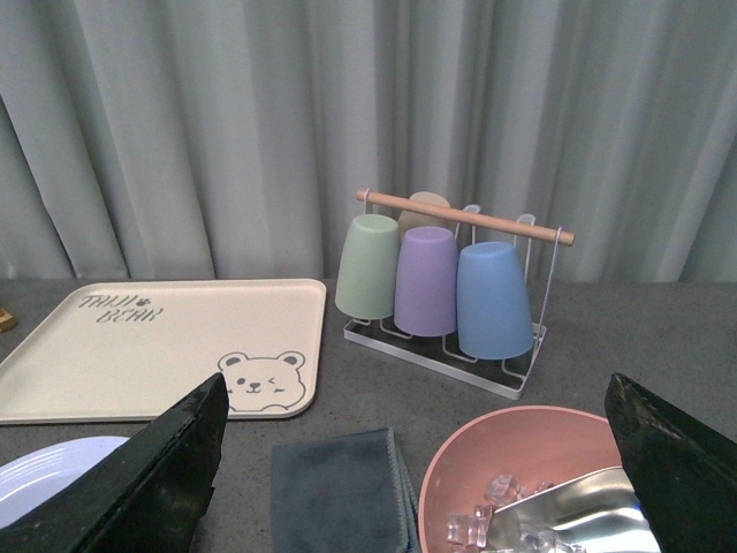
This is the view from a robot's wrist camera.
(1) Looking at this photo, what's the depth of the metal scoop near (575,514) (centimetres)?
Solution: 31.6 centimetres.
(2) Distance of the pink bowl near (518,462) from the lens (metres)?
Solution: The depth is 0.372 metres.
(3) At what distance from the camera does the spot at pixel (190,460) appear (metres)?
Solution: The spot at pixel (190,460) sits about 0.082 metres away.
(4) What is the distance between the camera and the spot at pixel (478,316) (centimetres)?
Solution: Around 46.2 centimetres.
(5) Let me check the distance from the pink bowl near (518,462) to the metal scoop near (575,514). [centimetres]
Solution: That's roughly 6.2 centimetres.
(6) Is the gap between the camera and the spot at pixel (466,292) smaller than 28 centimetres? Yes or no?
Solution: No
